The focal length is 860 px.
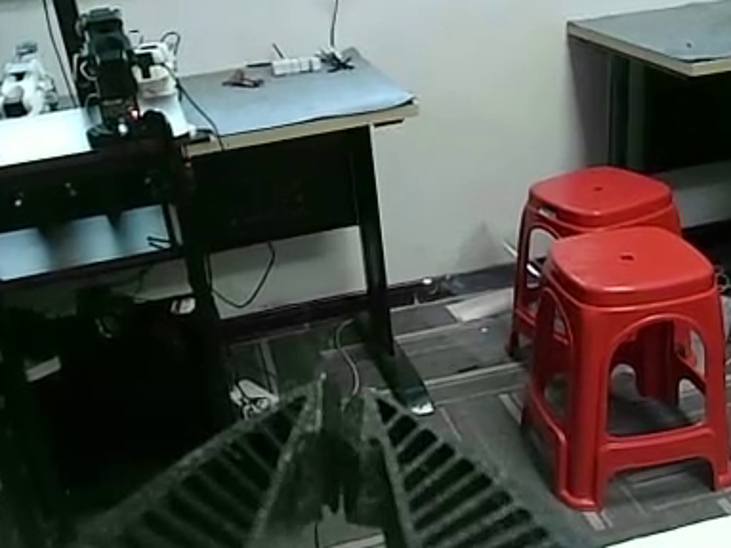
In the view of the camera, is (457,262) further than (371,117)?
Yes

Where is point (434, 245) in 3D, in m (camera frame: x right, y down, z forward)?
(0.192, -0.080, 2.393)

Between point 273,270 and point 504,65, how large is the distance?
0.809 metres

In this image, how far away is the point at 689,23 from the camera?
2094 mm

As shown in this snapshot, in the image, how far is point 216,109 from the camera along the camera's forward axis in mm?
1751

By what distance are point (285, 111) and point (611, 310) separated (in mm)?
724

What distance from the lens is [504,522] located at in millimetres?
100

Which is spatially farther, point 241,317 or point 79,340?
point 241,317

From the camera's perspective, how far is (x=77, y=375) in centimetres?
166.4

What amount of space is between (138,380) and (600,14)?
4.869 ft

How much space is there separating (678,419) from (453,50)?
1.047 meters

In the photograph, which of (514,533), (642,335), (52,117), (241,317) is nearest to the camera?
(514,533)

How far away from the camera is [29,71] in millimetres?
1569

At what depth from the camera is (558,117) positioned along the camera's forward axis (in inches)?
91.32

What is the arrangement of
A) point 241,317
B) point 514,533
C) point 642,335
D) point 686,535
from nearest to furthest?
point 514,533 < point 686,535 < point 642,335 < point 241,317

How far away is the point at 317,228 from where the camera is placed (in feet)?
6.688

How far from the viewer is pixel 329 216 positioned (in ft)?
6.588

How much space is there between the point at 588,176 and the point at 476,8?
1.704 ft

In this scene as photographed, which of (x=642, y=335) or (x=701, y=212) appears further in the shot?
(x=701, y=212)

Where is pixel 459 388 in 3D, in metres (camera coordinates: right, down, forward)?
(0.221, 0.271, 2.027)

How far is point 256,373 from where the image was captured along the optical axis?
86.06 inches

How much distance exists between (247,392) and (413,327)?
0.504 meters

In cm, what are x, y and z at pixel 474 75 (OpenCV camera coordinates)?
(28.2, -51.4, 221.7)
